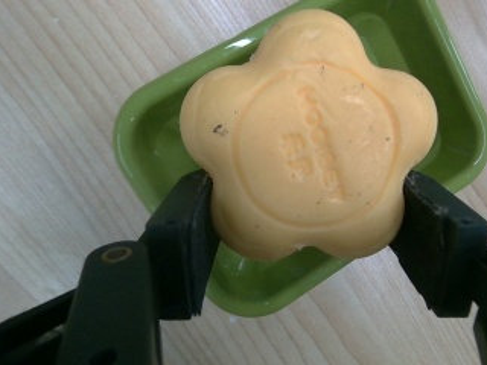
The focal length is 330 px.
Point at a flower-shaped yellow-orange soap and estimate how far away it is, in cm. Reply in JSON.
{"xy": [308, 125], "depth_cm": 6.3}
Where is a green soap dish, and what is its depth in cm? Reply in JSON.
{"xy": [254, 286], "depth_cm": 12.8}
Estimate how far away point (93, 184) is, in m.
0.140
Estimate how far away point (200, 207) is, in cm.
6.9
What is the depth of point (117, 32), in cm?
13.7
